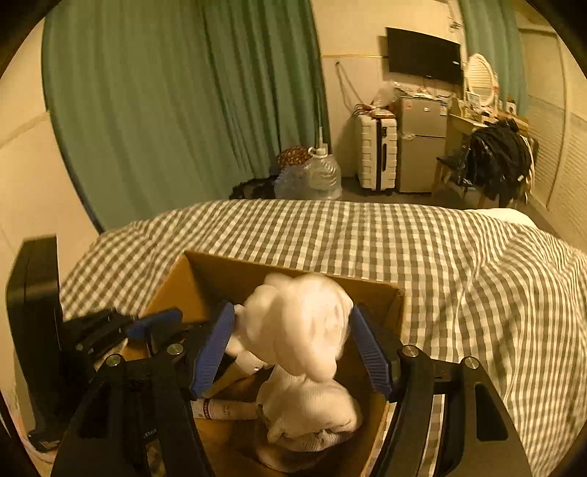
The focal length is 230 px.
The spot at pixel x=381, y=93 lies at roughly 147 centimetres from the camera.
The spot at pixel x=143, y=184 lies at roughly 92 centimetres from the camera.
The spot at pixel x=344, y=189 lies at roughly 183 centimetres from the camera.
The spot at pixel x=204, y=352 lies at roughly 7 centimetres from the camera.
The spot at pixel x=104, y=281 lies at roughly 26 centimetres from the camera.
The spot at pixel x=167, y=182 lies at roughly 109 centimetres from the camera.
